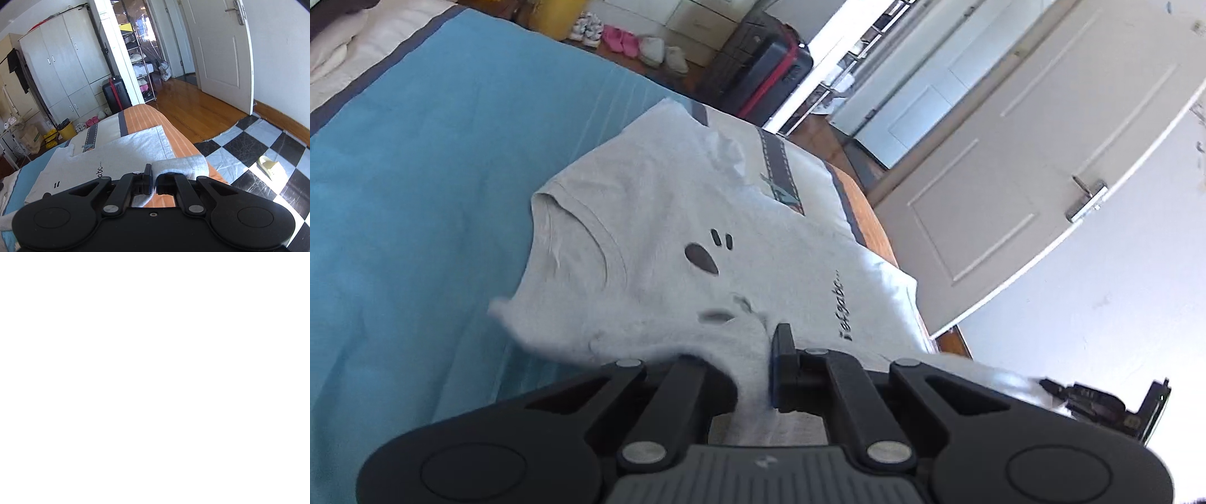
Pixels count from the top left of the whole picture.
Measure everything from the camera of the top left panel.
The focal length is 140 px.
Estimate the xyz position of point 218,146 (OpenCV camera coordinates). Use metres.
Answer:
(0.464, 0.081, 0.971)

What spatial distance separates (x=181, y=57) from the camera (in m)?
2.454

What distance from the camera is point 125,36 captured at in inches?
52.34

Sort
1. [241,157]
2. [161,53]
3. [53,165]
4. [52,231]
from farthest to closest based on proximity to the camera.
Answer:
[161,53], [241,157], [53,165], [52,231]

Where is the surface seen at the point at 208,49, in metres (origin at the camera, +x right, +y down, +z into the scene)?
(0.579, -0.901, 1.270)

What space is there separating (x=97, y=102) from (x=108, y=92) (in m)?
0.833

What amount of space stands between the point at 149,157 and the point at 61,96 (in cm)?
183.5

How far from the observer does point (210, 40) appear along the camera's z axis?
1.158 metres

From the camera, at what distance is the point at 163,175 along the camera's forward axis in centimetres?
10.5

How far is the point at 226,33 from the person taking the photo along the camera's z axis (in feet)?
2.967

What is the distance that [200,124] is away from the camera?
123.7 centimetres

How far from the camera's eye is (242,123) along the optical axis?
3.505 ft

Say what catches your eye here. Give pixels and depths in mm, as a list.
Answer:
- suitcase [115,93]: 1246 mm
- slipper [271,167]: 623 mm

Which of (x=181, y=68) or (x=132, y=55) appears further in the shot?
(x=181, y=68)

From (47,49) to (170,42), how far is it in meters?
2.059

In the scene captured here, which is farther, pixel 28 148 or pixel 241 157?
pixel 28 148

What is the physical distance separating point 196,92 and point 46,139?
7.192 feet

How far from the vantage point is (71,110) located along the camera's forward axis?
70.85 inches
